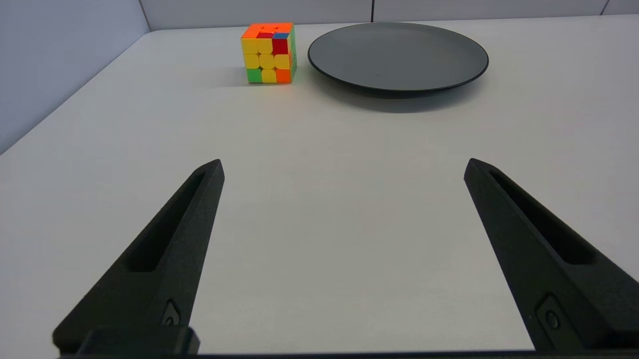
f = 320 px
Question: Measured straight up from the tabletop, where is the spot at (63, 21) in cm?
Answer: 7.2

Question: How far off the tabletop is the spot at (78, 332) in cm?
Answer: 12.0

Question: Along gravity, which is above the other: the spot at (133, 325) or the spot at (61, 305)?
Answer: spot at (133, 325)

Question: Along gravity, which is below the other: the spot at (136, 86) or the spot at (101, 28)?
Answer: spot at (136, 86)

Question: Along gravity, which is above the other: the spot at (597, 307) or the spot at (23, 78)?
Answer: spot at (597, 307)

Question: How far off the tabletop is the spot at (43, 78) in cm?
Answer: 3.2

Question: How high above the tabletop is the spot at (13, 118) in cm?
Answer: 1.6

